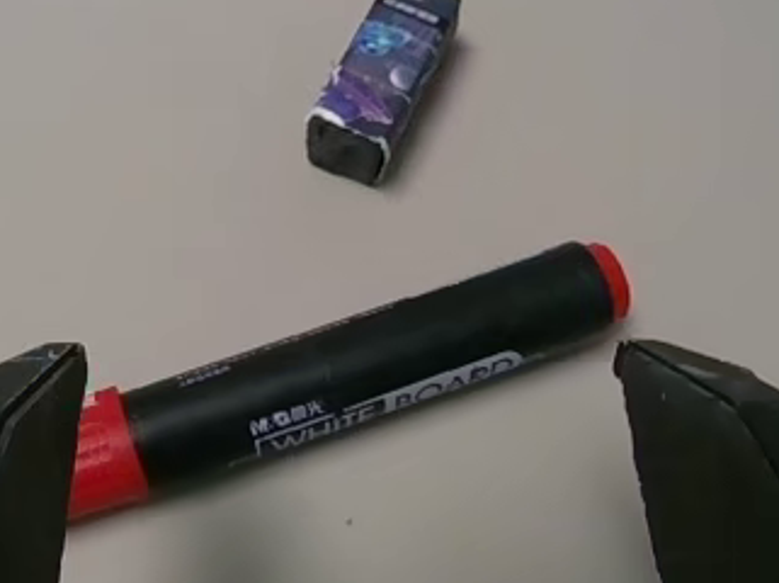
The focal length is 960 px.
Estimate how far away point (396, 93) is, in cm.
18.7
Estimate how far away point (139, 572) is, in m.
0.161
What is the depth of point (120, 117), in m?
0.193
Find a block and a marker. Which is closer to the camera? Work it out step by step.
Block: at (382, 78), depth ~ 18.8 cm
Marker: at (345, 382), depth ~ 16.1 cm
Depths: 16.1 < 18.8
Answer: marker
